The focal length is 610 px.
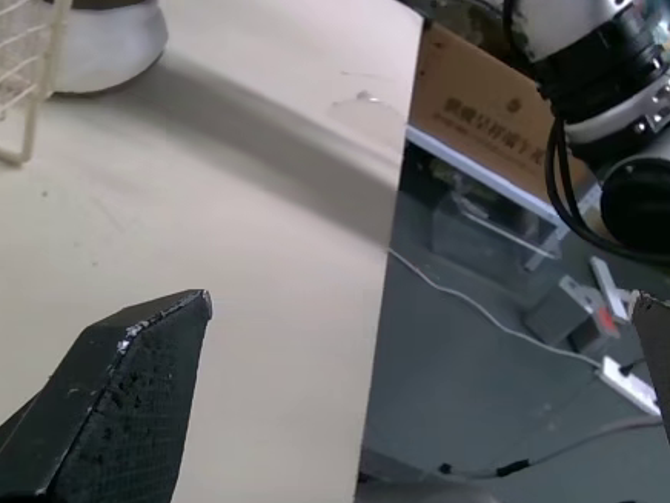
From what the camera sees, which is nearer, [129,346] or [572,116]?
[129,346]

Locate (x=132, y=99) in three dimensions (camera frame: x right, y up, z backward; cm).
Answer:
(-10.1, 7.6, -31.0)

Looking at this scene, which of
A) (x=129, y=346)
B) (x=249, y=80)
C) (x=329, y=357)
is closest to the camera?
(x=129, y=346)

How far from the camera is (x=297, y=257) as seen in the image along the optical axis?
0.28m

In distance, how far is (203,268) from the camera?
0.25 m

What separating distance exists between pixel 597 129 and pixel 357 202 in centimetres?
13.5

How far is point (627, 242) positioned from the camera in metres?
0.32

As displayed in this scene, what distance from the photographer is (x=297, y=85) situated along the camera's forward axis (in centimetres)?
40.5

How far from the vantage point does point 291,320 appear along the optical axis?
0.25m

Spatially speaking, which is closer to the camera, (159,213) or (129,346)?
(129,346)

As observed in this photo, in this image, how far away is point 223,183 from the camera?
0.976ft

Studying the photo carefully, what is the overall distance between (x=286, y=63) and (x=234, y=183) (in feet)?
0.50

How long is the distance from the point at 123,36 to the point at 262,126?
8.8cm

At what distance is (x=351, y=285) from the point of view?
11.31 inches

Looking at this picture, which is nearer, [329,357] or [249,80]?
[329,357]

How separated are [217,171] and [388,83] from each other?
0.22 m

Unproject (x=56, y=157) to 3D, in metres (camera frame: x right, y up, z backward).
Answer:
(-0.116, 0.039, -0.258)

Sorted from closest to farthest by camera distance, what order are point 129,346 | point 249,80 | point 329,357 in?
point 129,346, point 329,357, point 249,80

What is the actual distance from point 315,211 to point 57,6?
15.1cm

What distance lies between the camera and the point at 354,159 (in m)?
0.37

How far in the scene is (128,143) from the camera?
0.29 metres

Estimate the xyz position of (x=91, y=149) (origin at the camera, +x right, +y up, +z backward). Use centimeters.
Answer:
(-10.6, 4.4, -27.1)

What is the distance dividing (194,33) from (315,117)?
0.09m
